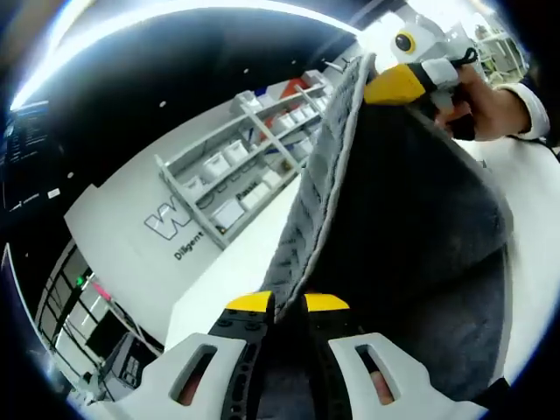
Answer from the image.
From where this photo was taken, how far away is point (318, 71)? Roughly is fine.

The camera is 464 cm from point (318, 71).

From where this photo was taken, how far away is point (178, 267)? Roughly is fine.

The camera is 217 cm from point (178, 267).

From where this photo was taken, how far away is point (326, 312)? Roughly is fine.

The camera is 8 cm from point (326, 312).

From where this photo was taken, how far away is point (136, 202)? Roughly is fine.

The camera is 204 cm from point (136, 202).

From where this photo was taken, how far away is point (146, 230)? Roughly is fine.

The camera is 204 cm from point (146, 230).

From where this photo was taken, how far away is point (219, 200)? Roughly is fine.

The camera is 270 cm from point (219, 200).

